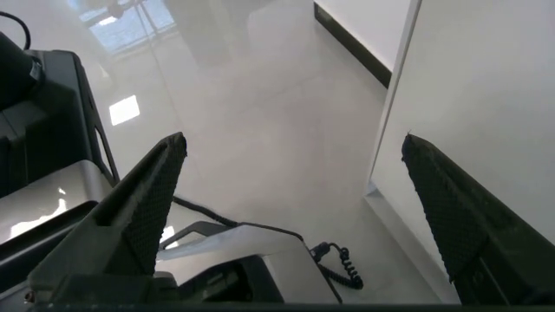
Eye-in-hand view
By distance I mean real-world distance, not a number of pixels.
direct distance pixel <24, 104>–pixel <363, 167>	61.3 centimeters
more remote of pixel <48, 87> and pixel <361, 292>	Pixel <361, 292>
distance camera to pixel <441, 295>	53.3 centimeters
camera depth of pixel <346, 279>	59.2 centimeters
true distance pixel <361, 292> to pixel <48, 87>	61.2 centimeters
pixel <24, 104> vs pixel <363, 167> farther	Pixel <363, 167>
